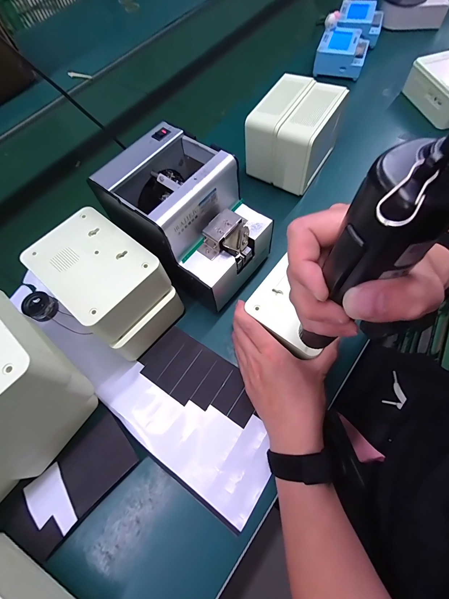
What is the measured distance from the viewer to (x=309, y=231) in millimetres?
159

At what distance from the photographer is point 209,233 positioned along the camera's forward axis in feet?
1.06

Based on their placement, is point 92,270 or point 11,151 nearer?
point 92,270

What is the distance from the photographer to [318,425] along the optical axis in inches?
10.38

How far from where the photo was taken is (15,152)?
24.04 inches

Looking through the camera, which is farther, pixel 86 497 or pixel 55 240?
pixel 55 240

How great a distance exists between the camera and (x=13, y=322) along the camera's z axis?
0.24 m

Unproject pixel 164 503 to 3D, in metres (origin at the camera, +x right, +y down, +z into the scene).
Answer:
(-0.065, 0.222, 0.300)

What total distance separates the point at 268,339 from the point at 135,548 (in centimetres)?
25.6

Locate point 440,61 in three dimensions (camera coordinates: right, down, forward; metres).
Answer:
(0.395, -0.435, 0.505)

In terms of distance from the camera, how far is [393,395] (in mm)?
426

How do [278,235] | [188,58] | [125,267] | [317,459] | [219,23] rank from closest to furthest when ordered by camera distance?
[317,459] < [125,267] < [278,235] < [219,23] < [188,58]

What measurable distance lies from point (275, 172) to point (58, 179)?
43.5 centimetres

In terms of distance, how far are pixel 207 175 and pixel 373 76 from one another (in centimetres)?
54.7

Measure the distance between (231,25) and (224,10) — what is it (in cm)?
5.2

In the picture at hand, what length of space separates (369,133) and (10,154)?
749 millimetres

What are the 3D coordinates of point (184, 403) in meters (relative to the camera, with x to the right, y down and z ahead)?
(-0.050, 0.129, 0.341)

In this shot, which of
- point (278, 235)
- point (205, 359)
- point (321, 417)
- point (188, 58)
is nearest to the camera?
point (321, 417)

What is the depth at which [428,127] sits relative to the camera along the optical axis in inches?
20.64

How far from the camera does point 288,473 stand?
0.25 m

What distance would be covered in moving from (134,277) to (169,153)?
17.1 cm

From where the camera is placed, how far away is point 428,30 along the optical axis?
0.64 meters
